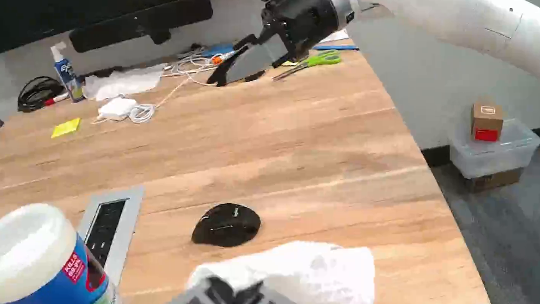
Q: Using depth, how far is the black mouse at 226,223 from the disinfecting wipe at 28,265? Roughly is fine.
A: Roughly 11 in
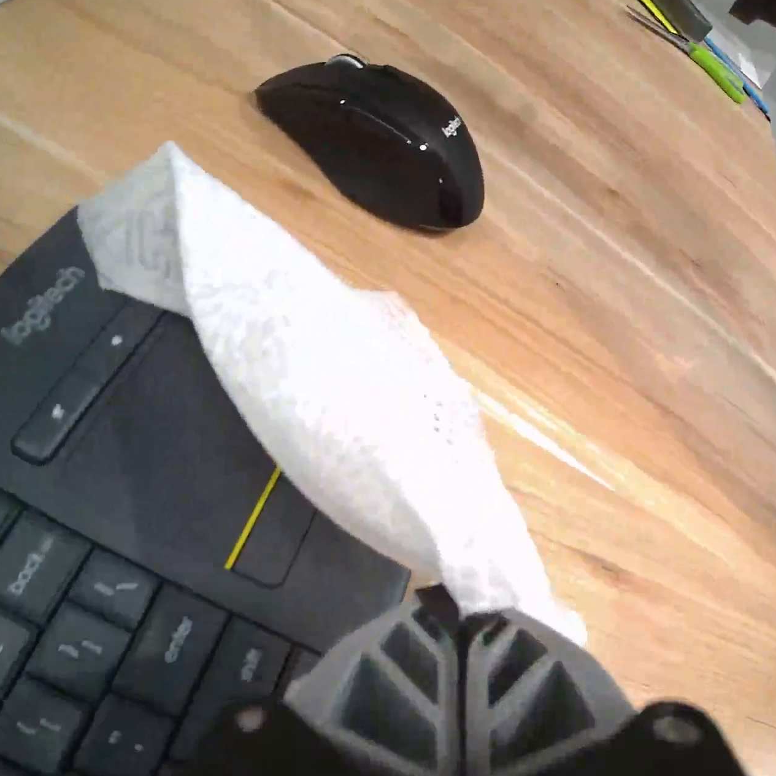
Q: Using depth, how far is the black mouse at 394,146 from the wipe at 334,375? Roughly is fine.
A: Roughly 5 in
